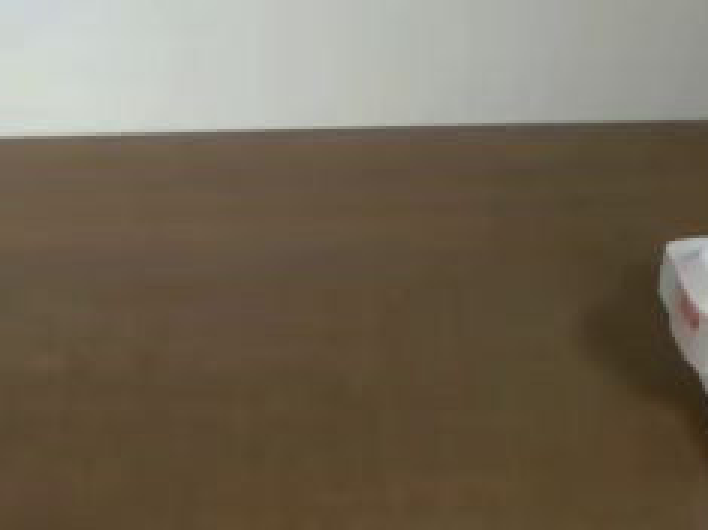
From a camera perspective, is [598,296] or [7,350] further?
[598,296]

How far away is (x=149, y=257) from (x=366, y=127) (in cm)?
19.8

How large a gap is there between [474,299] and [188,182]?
0.197m

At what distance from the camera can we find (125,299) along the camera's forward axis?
0.456 m

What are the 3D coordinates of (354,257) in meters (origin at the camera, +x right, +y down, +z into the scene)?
(-0.002, -0.004, 0.491)

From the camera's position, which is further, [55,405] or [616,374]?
[616,374]

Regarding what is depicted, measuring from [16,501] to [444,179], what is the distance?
1.036ft

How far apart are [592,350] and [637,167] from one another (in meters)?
0.188

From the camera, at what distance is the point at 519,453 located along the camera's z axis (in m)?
0.369

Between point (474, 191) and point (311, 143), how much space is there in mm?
116

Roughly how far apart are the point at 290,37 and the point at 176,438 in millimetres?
308

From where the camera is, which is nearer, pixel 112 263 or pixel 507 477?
pixel 507 477

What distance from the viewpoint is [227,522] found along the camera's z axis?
0.336m

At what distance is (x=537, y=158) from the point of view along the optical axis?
0.593 m

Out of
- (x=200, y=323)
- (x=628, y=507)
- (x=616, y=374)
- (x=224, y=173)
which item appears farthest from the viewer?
(x=224, y=173)

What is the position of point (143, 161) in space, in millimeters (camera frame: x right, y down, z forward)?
(-131, -64, 594)

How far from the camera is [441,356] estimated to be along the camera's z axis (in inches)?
16.56

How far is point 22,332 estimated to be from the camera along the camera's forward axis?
0.433 metres

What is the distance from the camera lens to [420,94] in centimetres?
62.2

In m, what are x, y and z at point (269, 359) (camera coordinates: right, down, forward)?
(-0.037, 0.040, 0.417)

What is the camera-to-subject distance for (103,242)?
506mm

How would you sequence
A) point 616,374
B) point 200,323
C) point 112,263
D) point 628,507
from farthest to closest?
point 112,263, point 200,323, point 616,374, point 628,507

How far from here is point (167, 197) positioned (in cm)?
54.8
